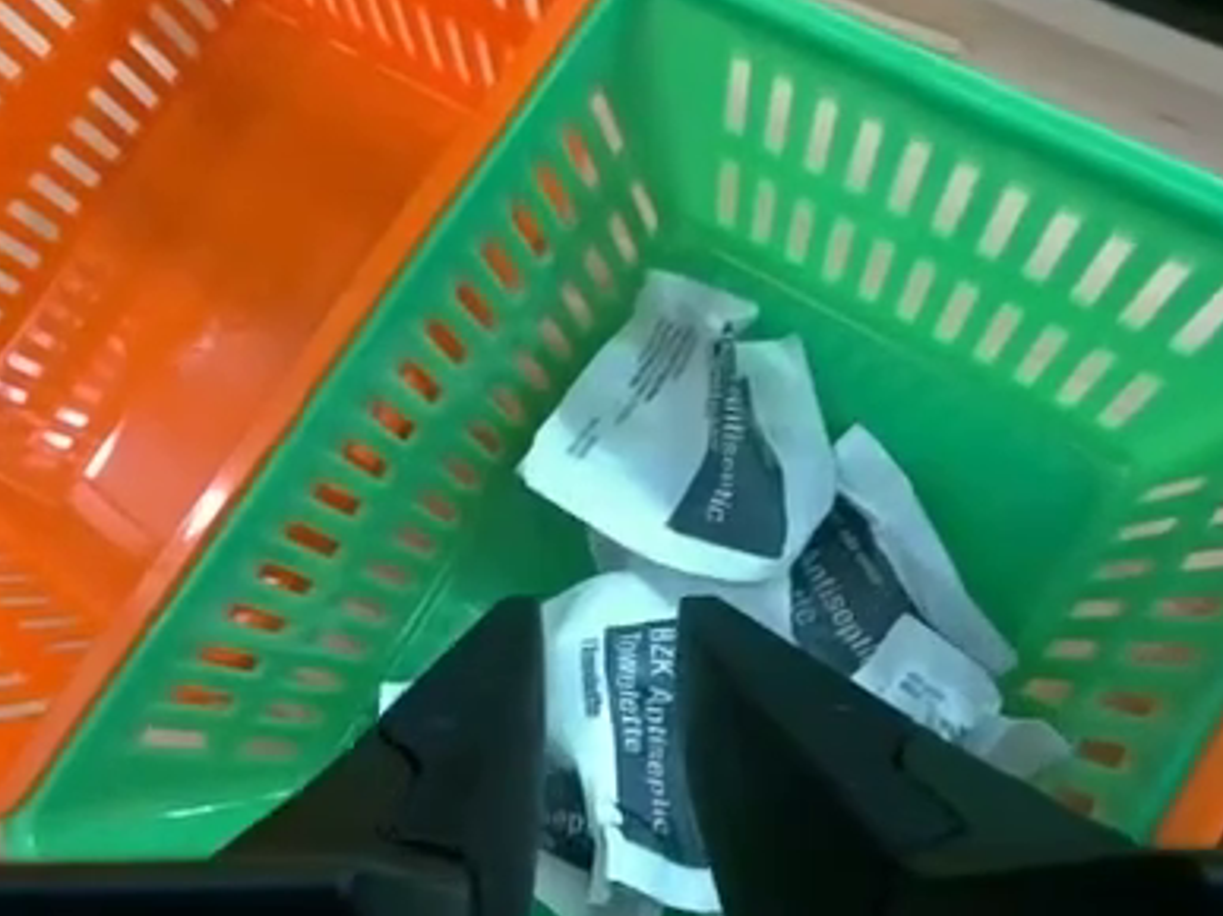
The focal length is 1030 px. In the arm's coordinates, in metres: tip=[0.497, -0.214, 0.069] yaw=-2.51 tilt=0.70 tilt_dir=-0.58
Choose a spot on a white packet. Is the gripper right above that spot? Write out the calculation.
White packet: at (639, 740)
Spot straight below the gripper: (703, 679)
Offset right in the picture ≈ -0.006 m
Offset up in the picture ≈ -0.010 m
Picture right, in the arm's axes = (cos(yaw), sin(yaw)) = (cos(-2.51), sin(-2.51)) = (-0.807, -0.590)
Picture up, in the arm's axes = (-sin(yaw), cos(yaw)) = (0.590, -0.807)
Move = offset right × picture right + offset up × picture up = -0.006 × (-0.807, -0.590) + (-0.010) × (0.590, -0.807) = (-0.001, 0.012) m
Goal = tip + move = (0.497, -0.214) + (-0.001, 0.012) = (0.496, -0.202) m
Length of the move = √((-0.001)² + 0.012²) = 0.012 m
Lined up (within 0.02 m)? 0.012 < 0.02, so yes
